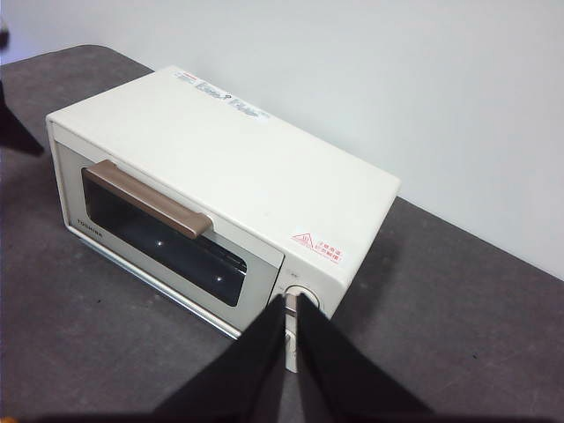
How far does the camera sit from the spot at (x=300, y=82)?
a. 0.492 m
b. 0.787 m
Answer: b. 0.787 m
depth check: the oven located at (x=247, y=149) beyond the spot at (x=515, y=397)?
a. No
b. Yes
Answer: a. No
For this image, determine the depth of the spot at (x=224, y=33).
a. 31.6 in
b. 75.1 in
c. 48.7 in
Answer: a. 31.6 in
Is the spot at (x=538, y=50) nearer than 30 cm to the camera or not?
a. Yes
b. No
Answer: b. No
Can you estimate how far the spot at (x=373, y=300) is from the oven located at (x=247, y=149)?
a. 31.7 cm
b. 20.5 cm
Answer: a. 31.7 cm
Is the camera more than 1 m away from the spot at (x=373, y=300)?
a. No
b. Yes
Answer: a. No
